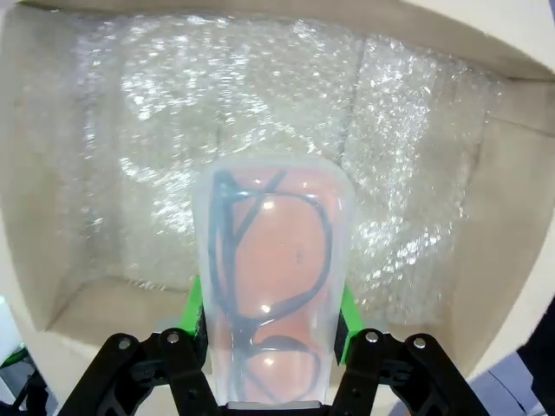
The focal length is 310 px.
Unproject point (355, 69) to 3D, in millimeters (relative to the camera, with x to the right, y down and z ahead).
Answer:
(57, -107, 211)

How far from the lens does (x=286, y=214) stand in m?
0.11

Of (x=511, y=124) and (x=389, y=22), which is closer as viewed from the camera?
(x=389, y=22)

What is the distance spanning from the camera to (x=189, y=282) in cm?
28.5

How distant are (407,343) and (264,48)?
0.674 ft

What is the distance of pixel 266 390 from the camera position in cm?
13.0

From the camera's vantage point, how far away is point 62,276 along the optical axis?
0.731 feet

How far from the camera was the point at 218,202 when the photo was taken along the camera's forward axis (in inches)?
4.39

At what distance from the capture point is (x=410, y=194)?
0.24 meters

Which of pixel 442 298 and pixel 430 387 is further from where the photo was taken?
pixel 442 298

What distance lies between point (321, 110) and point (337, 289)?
0.490 feet

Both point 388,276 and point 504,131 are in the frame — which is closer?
point 504,131

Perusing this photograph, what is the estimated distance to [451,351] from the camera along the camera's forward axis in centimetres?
23.4

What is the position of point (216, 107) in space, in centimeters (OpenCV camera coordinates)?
(-4.6, -8.0, 22.4)

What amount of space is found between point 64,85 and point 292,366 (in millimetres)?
232

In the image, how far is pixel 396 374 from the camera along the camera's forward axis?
9.3 centimetres

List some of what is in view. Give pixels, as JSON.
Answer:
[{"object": "pink glasses case", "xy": [270, 260]}]

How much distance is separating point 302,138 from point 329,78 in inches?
1.98
